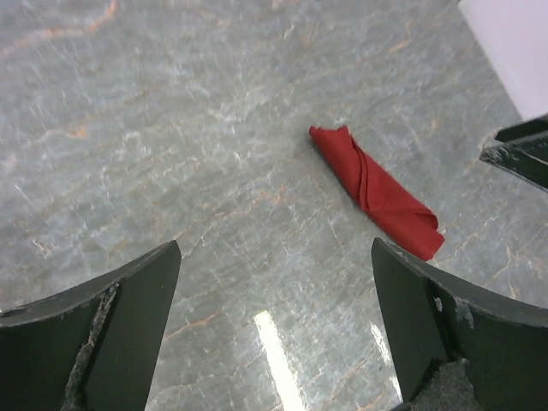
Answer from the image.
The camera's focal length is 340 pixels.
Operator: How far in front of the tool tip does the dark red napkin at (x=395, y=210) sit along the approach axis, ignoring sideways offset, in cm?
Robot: about 21.5 centimetres
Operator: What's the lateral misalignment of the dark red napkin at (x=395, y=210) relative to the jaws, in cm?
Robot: right 16.5 centimetres
